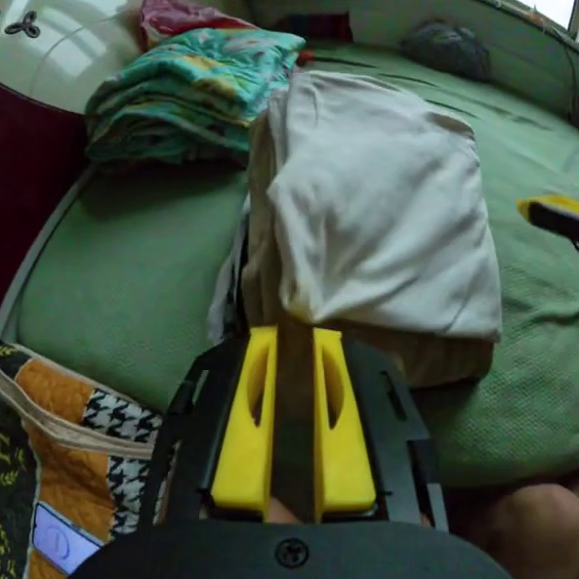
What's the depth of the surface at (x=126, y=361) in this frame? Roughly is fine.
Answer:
36 centimetres.
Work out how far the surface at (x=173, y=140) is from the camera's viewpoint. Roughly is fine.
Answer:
50 centimetres.
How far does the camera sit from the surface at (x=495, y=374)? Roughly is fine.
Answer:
37 centimetres.
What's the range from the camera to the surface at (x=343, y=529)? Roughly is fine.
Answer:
4 centimetres.
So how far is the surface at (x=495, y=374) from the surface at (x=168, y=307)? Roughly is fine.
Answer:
55 centimetres.
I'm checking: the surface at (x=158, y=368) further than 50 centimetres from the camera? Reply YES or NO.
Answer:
NO.
